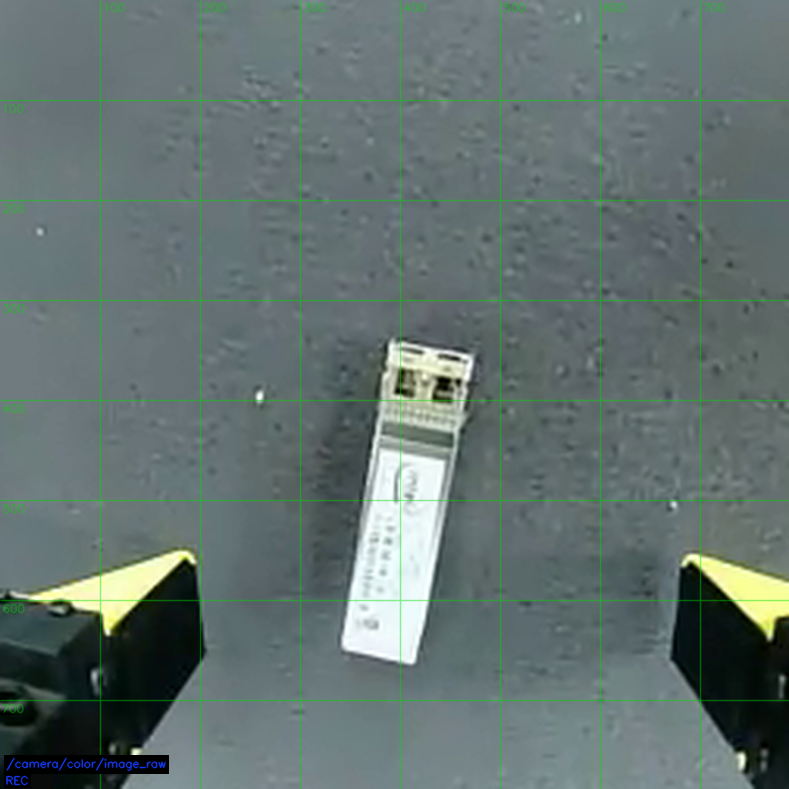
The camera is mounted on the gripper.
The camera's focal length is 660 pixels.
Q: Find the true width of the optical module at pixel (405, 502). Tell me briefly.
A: I'd say 0.5 inches.
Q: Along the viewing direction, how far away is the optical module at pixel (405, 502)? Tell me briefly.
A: Depth: 4.1 inches.
